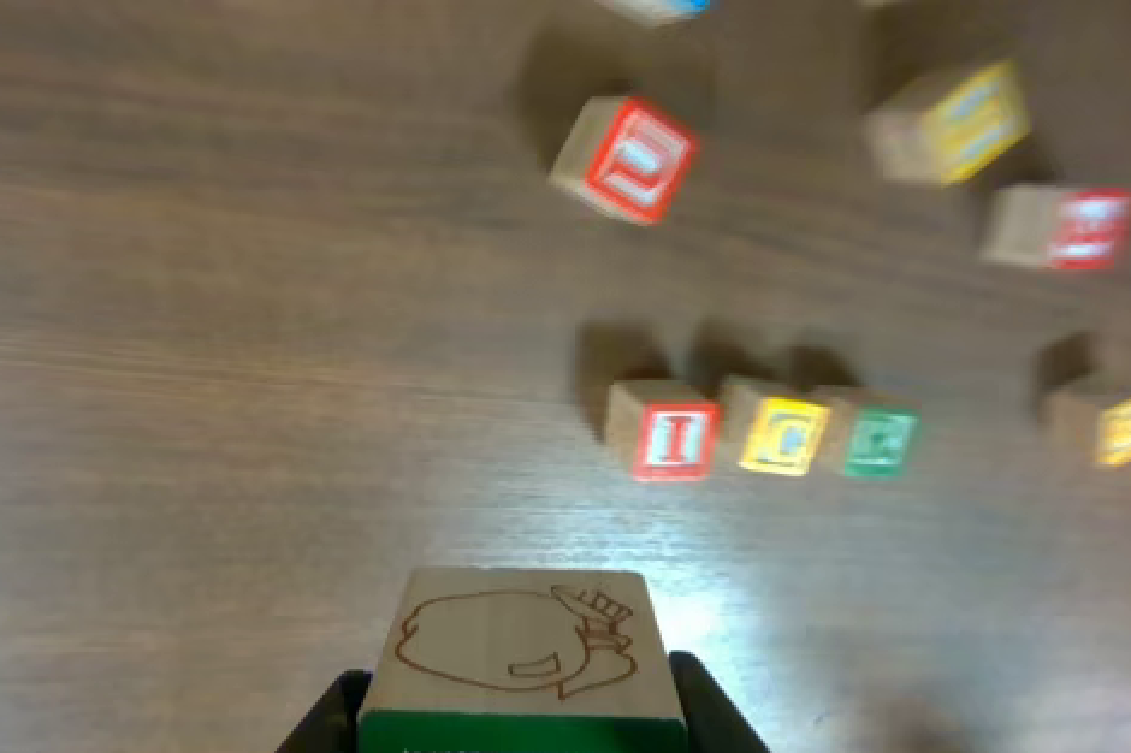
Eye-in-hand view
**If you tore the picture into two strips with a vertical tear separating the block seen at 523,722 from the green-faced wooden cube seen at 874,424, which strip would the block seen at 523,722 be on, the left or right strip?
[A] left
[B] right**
[A]

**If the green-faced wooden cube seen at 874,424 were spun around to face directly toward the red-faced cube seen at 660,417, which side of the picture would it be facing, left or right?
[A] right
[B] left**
[B]

